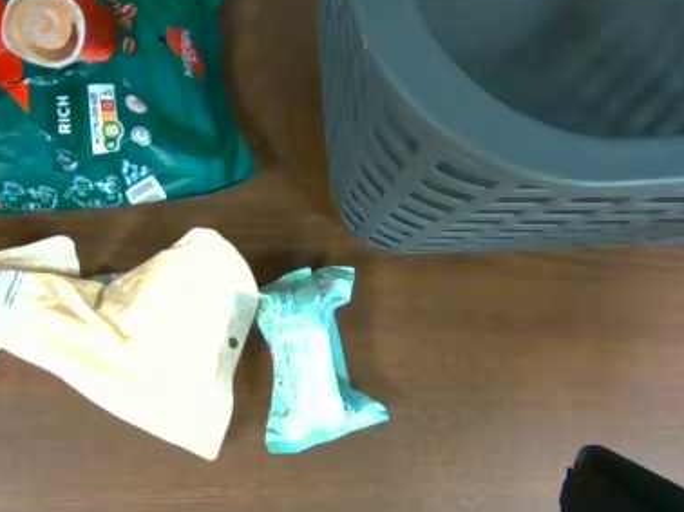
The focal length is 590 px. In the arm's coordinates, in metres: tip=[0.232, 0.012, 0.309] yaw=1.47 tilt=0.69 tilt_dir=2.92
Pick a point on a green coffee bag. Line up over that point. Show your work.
Green coffee bag: at (67, 118)
Where the gripper would land: (237, 429)
Error right in the picture ~ -0.111 m
Error up in the picture ~ 0.187 m
Picture right, in the arm's axes = (cos(yaw), sin(yaw)) = (cos(1.47), sin(1.47)) = (0.101, 0.995)
Picture up, in the arm's axes = (-sin(yaw), cos(yaw)) = (-0.995, 0.101)
Move = error right * picture right + error up * picture up = -0.111 * (0.101, 0.995) + 0.187 * (-0.995, 0.101) = (-0.197, -0.092) m
Target = tip + move = (0.232, 0.012) + (-0.197, -0.092) = (0.035, -0.080) m
Length of the move = sqrt((-0.197)**2 + (-0.092)**2) = 0.217 m
Lined up before moving (within 0.02 m)? 0.217 >= 0.02, so no
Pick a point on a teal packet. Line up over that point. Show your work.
Teal packet: at (321, 409)
Where the gripper would land: (237, 429)
Error right in the picture ~ 0.052 m
Error up in the picture ~ 0.013 m
Picture right, in the arm's axes = (cos(yaw), sin(yaw)) = (cos(1.47), sin(1.47)) = (0.101, 0.995)
Picture up, in the arm's axes = (-sin(yaw), cos(yaw)) = (-0.995, 0.101)
Move = error right * picture right + error up * picture up = 0.052 * (0.101, 0.995) + 0.013 * (-0.995, 0.101) = (-0.008, 0.053) m
Target = tip + move = (0.232, 0.012) + (-0.008, 0.053) = (0.224, 0.065) m
Length of the move = sqrt((-0.008)**2 + 0.053**2) = 0.054 m
Lined up before moving (within 0.02 m)? 0.054 >= 0.02, so no
